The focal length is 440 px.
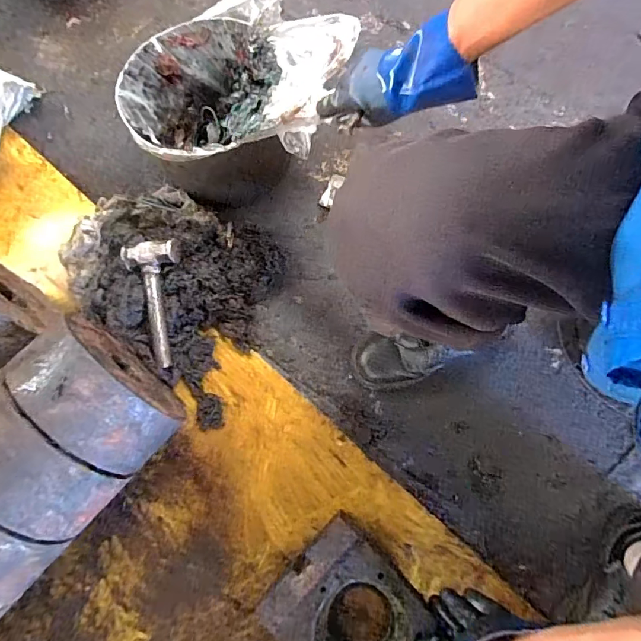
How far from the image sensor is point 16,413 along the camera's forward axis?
20.29 inches

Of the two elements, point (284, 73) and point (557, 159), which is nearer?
point (557, 159)

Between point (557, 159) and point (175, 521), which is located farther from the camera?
point (175, 521)

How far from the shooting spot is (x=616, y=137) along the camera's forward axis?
0.33 metres

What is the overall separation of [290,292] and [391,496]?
0.35 m

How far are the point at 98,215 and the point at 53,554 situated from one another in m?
0.50

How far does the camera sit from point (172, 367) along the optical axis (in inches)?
28.90

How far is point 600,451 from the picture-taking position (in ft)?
2.12

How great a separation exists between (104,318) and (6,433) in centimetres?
25.8

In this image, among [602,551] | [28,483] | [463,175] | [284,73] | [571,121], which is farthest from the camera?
[571,121]

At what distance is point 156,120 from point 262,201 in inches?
9.46

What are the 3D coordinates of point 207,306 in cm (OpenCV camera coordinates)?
(-18.2, -2.9, 72.9)

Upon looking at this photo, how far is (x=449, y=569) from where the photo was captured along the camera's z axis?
63.3 cm

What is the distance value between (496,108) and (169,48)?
633 mm

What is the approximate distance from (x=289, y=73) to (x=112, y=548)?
75.1cm

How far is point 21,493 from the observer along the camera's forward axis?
51.1 cm

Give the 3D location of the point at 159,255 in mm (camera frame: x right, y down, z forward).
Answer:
(-260, -112, 724)

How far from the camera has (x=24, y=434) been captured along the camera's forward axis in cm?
51.4

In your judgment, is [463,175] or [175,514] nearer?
[463,175]

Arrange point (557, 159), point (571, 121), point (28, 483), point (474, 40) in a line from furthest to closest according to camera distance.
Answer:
point (571, 121), point (28, 483), point (474, 40), point (557, 159)

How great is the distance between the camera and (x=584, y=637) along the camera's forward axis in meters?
0.39

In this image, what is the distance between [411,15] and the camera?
914mm

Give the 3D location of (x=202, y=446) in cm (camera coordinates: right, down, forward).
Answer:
(-17.6, 18.2, 70.9)
